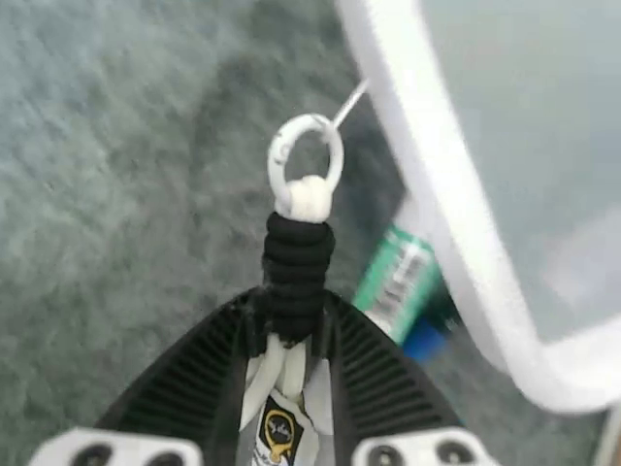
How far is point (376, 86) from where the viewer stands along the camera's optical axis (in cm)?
12.8

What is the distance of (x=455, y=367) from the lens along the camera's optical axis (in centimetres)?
15.0

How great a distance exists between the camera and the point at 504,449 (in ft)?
0.517

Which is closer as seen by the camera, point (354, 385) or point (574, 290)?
point (354, 385)

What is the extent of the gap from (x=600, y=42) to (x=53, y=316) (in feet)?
0.615

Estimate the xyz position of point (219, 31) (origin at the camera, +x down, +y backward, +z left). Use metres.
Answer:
(-0.057, -0.124, 0.028)

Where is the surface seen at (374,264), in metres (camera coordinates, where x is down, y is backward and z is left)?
(0.009, -0.130, -0.016)

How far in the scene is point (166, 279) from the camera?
0.139m

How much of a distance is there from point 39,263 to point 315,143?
0.094 metres

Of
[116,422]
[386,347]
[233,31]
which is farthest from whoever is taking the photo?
[233,31]

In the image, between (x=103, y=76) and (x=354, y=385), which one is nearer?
(x=354, y=385)

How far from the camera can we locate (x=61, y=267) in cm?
13.7

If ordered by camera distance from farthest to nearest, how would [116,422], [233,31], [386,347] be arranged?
[233,31], [386,347], [116,422]

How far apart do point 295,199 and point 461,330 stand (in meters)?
0.076

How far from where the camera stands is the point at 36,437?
0.488 ft

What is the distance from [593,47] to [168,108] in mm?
127

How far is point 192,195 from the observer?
13.4 cm

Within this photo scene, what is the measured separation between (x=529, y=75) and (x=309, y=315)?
9.5 centimetres

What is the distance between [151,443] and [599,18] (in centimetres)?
15.7

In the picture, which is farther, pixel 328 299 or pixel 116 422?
pixel 328 299

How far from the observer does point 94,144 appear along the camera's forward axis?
130 mm

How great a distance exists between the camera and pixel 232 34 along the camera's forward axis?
0.125m

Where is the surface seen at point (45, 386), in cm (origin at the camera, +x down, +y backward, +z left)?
(5.1, -14.5, 9.1)
